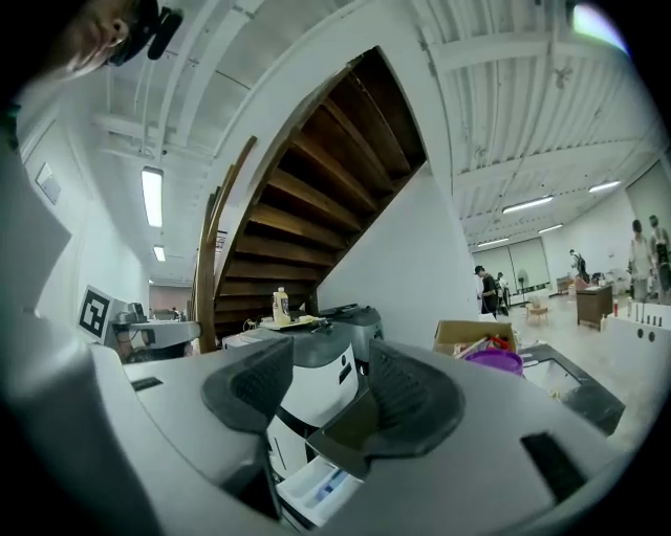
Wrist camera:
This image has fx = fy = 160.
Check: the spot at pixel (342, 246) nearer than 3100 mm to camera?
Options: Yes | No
Yes
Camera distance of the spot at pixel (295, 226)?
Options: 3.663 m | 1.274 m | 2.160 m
1.274 m
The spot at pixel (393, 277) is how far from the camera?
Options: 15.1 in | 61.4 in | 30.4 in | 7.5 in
61.4 in
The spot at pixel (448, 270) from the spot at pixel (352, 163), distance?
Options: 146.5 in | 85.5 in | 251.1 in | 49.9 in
49.9 in
